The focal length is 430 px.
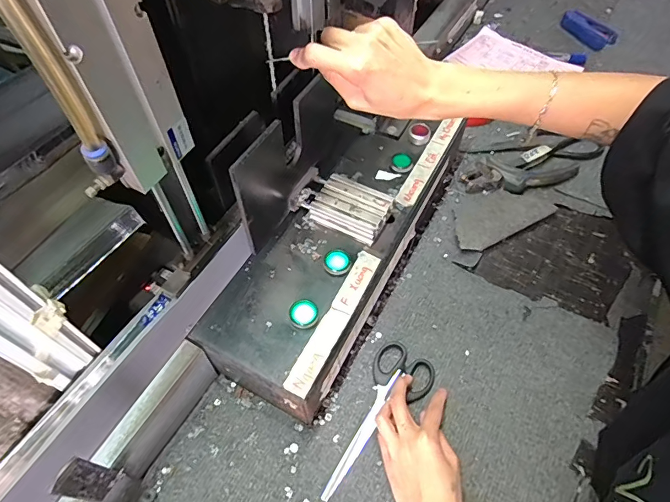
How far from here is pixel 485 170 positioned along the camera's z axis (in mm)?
633

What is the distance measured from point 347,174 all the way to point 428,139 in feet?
0.395

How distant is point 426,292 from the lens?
543 mm

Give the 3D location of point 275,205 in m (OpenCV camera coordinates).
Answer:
(-0.069, -0.054, 0.504)

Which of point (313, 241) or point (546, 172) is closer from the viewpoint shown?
point (313, 241)

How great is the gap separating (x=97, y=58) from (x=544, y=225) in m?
0.568

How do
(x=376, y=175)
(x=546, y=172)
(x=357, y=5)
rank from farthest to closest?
(x=546, y=172) → (x=376, y=175) → (x=357, y=5)

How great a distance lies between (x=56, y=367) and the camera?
1.053 feet

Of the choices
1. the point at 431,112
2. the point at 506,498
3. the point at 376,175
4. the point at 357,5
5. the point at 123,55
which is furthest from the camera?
the point at 376,175

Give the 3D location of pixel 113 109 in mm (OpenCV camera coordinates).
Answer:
(-125, -80, 243)

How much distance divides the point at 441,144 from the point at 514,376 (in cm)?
30.2

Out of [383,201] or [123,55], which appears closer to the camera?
[123,55]

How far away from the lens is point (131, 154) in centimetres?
26.8

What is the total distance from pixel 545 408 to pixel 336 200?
0.318 m

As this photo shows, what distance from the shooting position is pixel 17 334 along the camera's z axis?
0.279m

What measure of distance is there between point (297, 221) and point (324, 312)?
0.393 feet

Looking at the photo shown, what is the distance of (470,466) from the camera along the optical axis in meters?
0.430

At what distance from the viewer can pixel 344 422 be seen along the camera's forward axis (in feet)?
1.489

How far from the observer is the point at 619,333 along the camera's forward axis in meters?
0.512

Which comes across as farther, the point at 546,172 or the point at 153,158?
the point at 546,172

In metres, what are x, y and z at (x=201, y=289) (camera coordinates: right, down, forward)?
(-0.135, 0.039, 0.436)

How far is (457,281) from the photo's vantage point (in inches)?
21.71

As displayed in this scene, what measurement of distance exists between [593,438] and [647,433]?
0.593ft
